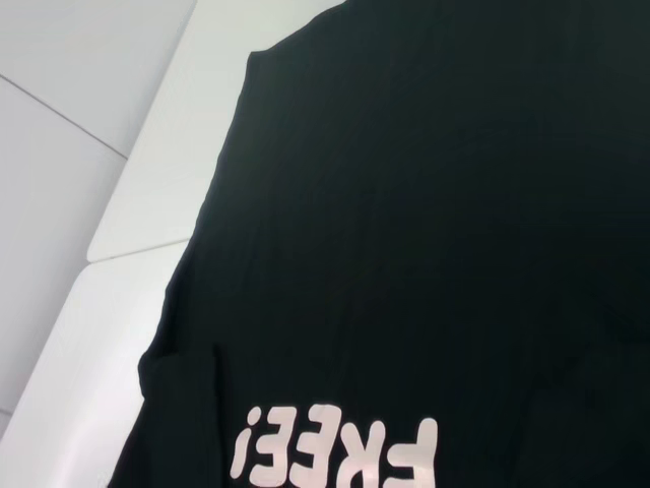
Question: Check if the spot at (x=206, y=163) is closer to camera than the spot at (x=615, y=239).
1. No
2. Yes
Answer: 1

Question: Figure out whether the spot at (x=523, y=35) or the spot at (x=372, y=63) is nearer the camera.
1. the spot at (x=523, y=35)
2. the spot at (x=372, y=63)
Answer: 1

Question: Now find how far the spot at (x=69, y=417) is from the spot at (x=372, y=63).
1. 47.3 cm
2. 27.3 cm
Answer: 1

Question: Distance of the spot at (x=465, y=382) relative to the spot at (x=523, y=35)?
1. 41.6 cm
2. 26.6 cm
3. 65.2 cm
Answer: 2

